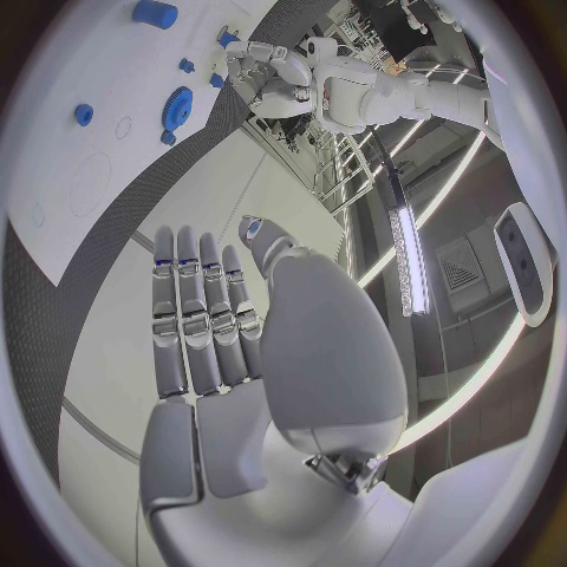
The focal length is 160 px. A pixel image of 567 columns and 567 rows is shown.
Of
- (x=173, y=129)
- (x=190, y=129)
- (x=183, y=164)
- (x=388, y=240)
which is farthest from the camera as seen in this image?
(x=388, y=240)

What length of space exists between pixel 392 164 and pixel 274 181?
0.99 m

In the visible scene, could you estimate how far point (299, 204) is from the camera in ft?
4.55

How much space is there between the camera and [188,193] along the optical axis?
1032mm

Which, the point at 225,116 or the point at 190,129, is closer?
the point at 190,129

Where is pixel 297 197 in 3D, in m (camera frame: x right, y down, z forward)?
(0.165, -0.625, 1.365)

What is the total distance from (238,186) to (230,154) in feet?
0.78

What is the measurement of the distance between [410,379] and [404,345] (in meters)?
0.47

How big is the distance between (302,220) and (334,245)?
39.5 centimetres

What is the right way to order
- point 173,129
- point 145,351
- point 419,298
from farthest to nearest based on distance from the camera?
point 145,351 → point 419,298 → point 173,129

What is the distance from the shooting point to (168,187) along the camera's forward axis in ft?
1.11

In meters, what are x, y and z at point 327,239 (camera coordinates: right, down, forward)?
(0.482, -0.356, 1.517)

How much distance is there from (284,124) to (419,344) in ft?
10.48

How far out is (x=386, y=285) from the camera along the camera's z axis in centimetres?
245.9

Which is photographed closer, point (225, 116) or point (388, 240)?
point (225, 116)

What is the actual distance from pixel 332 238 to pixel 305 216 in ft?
1.10

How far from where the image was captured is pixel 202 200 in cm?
113.1

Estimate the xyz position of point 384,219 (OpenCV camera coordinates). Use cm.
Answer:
(191.0, -94.5, 244.9)

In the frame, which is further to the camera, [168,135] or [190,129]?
[190,129]

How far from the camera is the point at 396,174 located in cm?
54.7

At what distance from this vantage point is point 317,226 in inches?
57.65

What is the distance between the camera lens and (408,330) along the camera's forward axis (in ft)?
6.84

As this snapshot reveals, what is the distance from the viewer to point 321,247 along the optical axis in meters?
1.51
